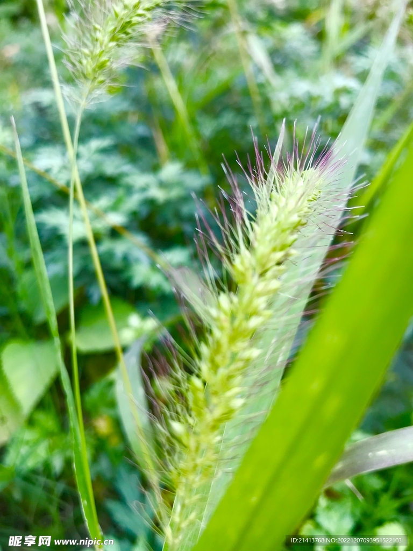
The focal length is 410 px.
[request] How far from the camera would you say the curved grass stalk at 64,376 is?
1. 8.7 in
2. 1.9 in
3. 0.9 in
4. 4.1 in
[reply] 4
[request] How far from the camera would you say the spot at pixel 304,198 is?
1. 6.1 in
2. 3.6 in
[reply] 2
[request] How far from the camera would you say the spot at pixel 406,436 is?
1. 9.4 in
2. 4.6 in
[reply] 2
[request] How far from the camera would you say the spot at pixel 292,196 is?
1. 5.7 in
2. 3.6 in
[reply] 2
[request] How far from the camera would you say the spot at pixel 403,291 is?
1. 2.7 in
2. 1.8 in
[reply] 1
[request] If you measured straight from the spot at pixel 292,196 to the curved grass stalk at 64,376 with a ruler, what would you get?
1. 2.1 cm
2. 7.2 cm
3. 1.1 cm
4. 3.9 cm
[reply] 2
